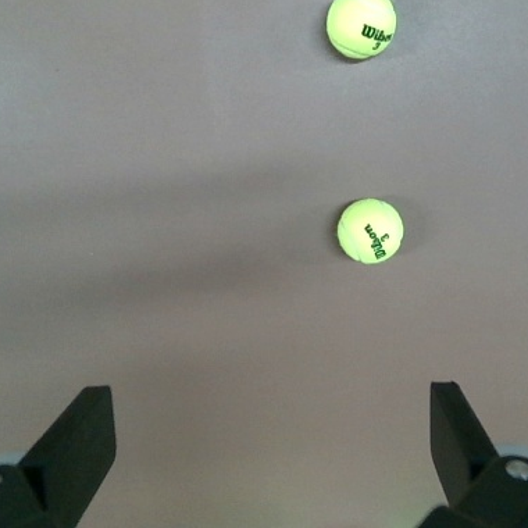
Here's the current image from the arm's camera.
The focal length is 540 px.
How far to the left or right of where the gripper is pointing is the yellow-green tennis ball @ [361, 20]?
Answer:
6.5 centimeters right.
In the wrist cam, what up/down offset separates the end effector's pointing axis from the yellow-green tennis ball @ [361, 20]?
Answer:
18.4 centimeters up.
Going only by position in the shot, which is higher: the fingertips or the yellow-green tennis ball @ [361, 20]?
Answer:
The yellow-green tennis ball @ [361, 20].
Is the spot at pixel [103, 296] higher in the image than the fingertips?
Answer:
Yes.
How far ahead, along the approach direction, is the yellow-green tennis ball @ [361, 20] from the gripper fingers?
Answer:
Roughly 36.0 centimeters.
